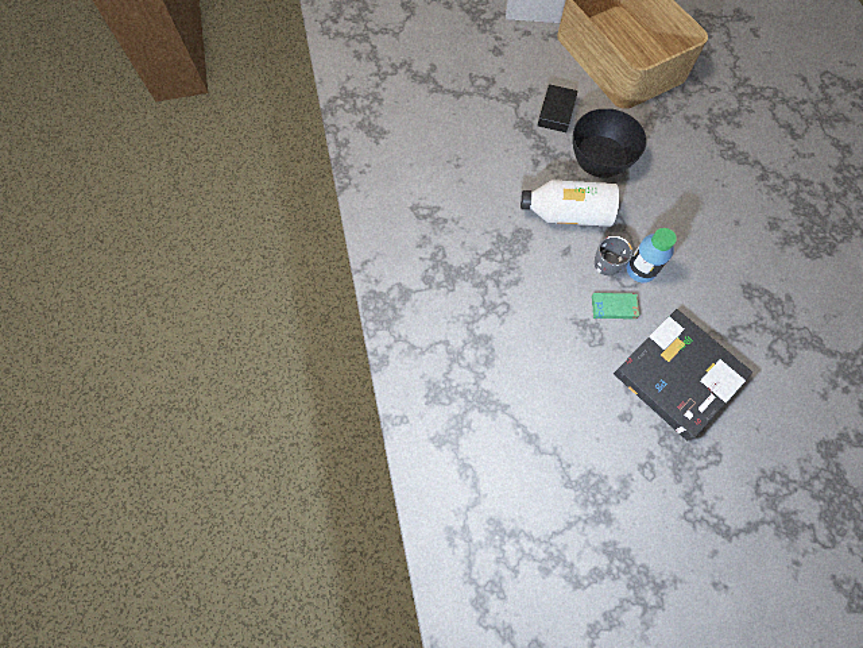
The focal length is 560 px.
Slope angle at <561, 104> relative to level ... 0°
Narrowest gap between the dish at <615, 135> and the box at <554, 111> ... 2 cm
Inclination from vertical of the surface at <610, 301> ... 90°
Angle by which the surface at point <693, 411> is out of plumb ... 90°
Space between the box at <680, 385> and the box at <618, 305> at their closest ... 3 cm
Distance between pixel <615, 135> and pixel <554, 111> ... 11 cm
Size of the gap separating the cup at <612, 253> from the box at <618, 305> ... 3 cm
